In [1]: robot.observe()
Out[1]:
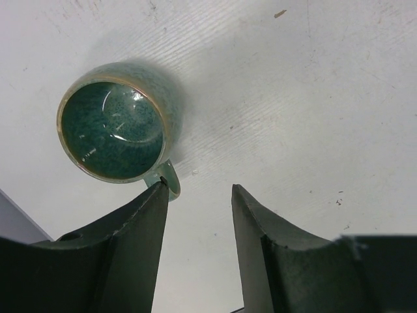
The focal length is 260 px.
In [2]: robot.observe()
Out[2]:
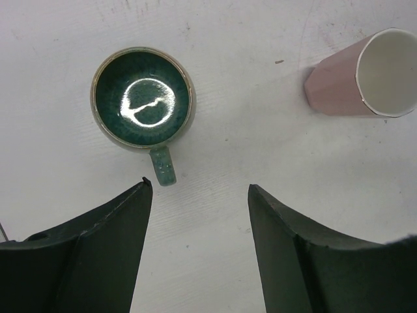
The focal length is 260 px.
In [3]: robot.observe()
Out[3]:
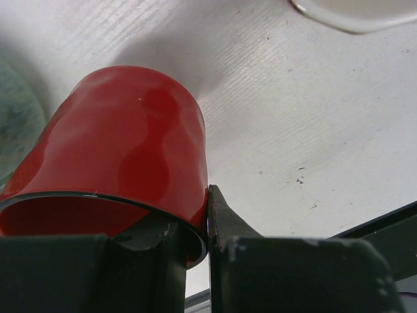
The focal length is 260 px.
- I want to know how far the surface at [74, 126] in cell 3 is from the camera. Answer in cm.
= 10.4
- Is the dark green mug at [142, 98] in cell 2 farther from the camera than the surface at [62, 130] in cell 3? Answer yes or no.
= Yes
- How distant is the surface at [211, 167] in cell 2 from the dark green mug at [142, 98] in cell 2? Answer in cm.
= 12.1
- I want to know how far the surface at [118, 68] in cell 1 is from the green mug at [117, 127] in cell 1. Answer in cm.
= 9.0
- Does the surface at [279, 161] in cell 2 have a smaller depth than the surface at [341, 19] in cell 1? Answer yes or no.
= No
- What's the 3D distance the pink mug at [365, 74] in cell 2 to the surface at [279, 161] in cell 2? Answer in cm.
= 14.8
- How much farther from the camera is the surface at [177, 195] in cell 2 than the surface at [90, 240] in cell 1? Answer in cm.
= 26.4
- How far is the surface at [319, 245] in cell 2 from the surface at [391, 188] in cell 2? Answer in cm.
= 41.4
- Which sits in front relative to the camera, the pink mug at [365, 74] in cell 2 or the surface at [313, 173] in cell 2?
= pink mug at [365, 74] in cell 2
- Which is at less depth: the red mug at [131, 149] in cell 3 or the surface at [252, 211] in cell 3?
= red mug at [131, 149] in cell 3
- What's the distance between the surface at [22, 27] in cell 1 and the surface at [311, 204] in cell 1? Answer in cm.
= 38.2
